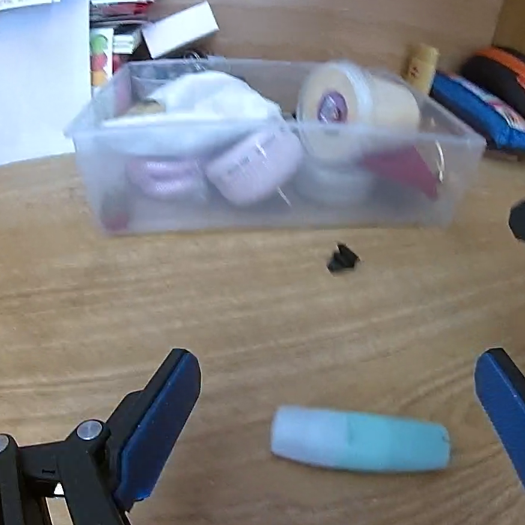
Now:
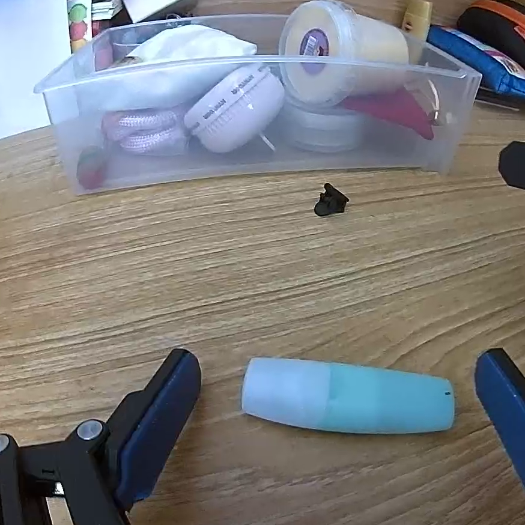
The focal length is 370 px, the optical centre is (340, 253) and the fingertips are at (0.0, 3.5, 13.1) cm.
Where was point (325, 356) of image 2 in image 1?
[341, 405]
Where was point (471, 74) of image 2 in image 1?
[476, 141]
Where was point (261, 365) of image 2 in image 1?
[288, 414]
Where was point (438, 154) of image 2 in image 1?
[440, 210]
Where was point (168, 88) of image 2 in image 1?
[193, 141]
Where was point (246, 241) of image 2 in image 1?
[266, 294]
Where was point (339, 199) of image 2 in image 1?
[350, 258]
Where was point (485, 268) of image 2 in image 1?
[479, 322]
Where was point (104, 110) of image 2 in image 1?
[128, 154]
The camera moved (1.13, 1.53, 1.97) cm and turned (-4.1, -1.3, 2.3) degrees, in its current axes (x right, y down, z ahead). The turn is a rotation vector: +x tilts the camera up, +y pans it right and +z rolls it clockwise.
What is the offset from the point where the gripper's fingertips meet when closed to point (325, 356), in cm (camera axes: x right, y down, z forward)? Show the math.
In image 1: (341, 405)
Lens distortion: small
Corrected for the turn = (341, 405) rotated by (4.1, 1.3, -2.3) degrees = (355, 375)
Disparity in x = 355 - 325 = 30 px
Pixels from centre = 355 - 340 = 15 px
Depth = (focal length × move right - pixels from centre × move ahead) / disparity = (370 × 1.13 - 15 × 1.97) / 30 = (418.1 - 29.55) / 30 = 388.55 / 30 = 13.0 cm
Right of the camera = (x - centre x) × depth / focal length = (325 - 340) × 13.0 / 370 = -0.5 cm
Down from the camera = (y - centre y) × depth / focal length = (356 - 253) × 13.0 / 370 = 3.6 cm
Offset = (right, down, depth) - fingertips = (-0.5, 3.6, 13.0) - (0.0, 3.5, 13.1) = (-0.5, 0.1, -0.1) cm
Between the fingers? yes
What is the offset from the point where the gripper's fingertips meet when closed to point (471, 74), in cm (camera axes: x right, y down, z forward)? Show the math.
In image 1: (476, 141)
Lens distortion: too large to triangulate
Depth by eye ≈ 20.0 cm
Right of the camera ≈ 8.1 cm
Down from the camera ≈ -11.0 cm
Offset = (right, down, depth) - fingertips = (8.1, -11.0, 20.0) - (0.0, 3.5, 13.1) = (8.1, -14.5, 6.9) cm
Between the fingers? no
